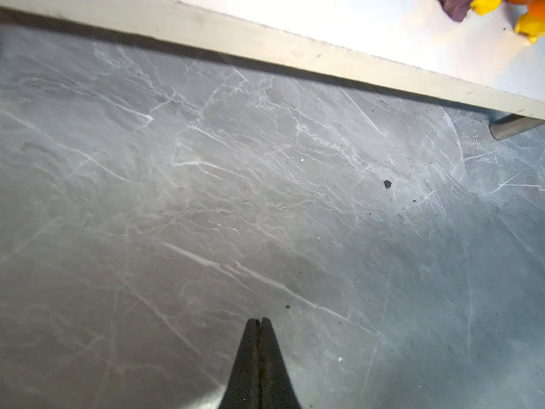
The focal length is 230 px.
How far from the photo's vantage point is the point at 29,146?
0.328ft

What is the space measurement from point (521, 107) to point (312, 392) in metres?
0.25

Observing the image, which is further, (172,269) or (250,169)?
(250,169)

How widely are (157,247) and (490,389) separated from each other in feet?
0.91

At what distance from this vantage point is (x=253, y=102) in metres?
0.16

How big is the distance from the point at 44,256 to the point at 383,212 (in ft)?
0.69

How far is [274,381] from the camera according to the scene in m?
0.07

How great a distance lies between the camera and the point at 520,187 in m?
0.29

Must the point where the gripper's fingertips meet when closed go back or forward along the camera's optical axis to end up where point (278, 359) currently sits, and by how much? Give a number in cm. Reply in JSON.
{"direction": "back", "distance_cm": 2.1}

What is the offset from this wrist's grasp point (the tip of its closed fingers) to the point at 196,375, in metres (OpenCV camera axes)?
(-0.031, 0.030, 0.018)

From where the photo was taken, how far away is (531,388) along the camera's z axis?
222 millimetres

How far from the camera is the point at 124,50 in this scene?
0.13 metres

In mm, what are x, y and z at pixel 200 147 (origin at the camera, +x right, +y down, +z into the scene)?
(-44, -32, 135)

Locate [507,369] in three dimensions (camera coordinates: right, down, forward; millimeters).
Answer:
(202, 133, 214)

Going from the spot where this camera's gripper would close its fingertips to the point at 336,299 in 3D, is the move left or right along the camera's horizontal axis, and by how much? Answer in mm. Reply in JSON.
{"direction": "right", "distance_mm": 48}

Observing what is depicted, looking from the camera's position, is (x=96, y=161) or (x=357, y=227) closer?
(x=96, y=161)

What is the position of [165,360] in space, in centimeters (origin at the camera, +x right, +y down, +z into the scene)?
(-5.2, 7.0, 10.8)

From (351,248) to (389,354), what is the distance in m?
0.07

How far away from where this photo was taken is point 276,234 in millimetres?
145

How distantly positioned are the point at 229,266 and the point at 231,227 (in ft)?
0.07

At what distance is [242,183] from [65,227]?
90mm

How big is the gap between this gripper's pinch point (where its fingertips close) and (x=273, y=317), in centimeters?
4.2

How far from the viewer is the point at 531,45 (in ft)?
0.68

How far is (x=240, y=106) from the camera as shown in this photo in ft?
0.50

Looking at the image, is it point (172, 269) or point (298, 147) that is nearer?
point (172, 269)
